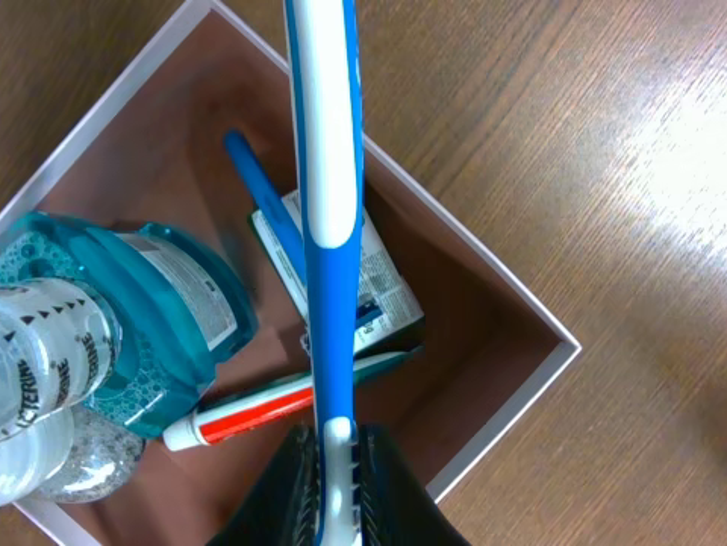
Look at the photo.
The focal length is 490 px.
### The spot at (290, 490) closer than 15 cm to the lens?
Yes

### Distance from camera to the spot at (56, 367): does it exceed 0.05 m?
Yes

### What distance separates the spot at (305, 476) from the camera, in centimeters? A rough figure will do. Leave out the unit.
7

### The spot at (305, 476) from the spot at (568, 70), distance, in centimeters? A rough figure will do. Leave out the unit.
27

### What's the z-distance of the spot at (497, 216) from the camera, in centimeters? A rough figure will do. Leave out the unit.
27

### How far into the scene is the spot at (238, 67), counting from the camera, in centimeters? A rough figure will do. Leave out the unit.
24

